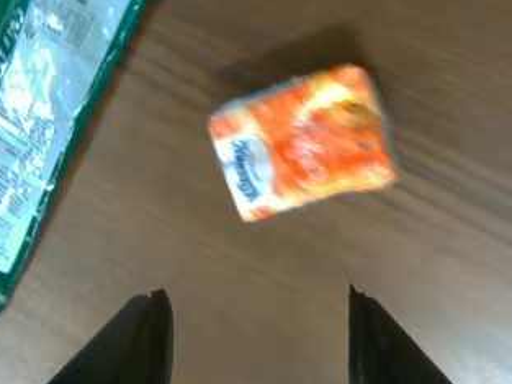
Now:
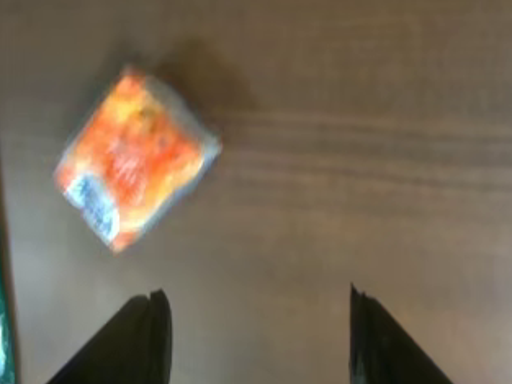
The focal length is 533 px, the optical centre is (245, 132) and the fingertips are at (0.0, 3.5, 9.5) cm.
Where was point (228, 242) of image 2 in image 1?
[349, 252]
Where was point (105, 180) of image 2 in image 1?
[274, 151]
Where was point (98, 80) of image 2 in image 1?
[296, 47]
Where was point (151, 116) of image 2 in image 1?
[363, 116]
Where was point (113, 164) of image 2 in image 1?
[293, 140]
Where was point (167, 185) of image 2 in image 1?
[342, 184]
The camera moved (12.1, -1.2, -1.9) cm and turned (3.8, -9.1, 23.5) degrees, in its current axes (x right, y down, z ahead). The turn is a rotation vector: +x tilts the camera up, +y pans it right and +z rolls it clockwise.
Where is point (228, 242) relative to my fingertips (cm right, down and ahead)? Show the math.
Match in image 1: (349, 252)
Lens distortion: small
Without the rotation = (349, 252) rotated by (-3.8, 9.1, -23.5) degrees = (491, 223)
Parallax in x = 491 - 228 = 263 px
Pixels from centre = 491 - 245 = 246 px
Depth = (focal length * move right - pixels from centre * move ahead) / parallax = (533 * 12.1 - 246 * (-1.9)) / 263 = (6449.3 - (-467.4)) / 263 = 6916.7 / 263 = 26.3 cm
Right of the camera = (x - centre x) * depth / focal length = (228 - 245) * 26.3 / 533 = -0.8 cm
Down from the camera = (y - centre y) * depth / focal length = (242 - 132) * 26.3 / 533 = 5.4 cm
From the fingertips = (right, down, depth) - fingertips = (-0.8, 5.4, 26.3) - (0.0, 3.5, 9.5) = (-0.8, 1.9, 16.8) cm
Between the fingers? no
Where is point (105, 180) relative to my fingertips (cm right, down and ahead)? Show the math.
Match in image 1: (274, 151)
Lens distortion: small
Without the rotation = (274, 151) rotated by (-3.8, 9.1, -23.5) degrees = (371, 155)
Parallax in x = 371 - 105 = 266 px
Pixels from centre = 371 - 245 = 126 px
Depth = (focal length * move right - pixels from centre * move ahead) / parallax = (533 * 12.1 - 126 * (-1.9)) / 266 = (6449.3 - (-239.4)) / 266 = 6688.7 / 266 = 25.1 cm
Right of the camera = (x - centre x) * depth / focal length = (105 - 245) * 25.1 / 533 = -6.6 cm
Down from the camera = (y - centre y) * depth / focal length = (180 - 132) * 25.1 / 533 = 2.3 cm
From the fingertips = (right, down, depth) - fingertips = (-6.6, 2.3, 25.1) - (0.0, 3.5, 9.5) = (-6.6, -1.2, 15.6) cm
Between the fingers? no
